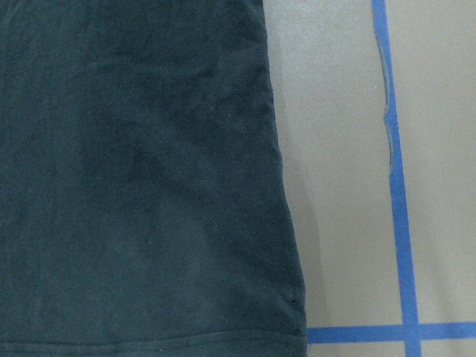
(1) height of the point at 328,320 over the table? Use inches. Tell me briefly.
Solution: The point at 328,320 is 0.0 inches above the table.
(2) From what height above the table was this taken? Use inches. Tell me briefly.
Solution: The camera is 9.3 inches above the table.
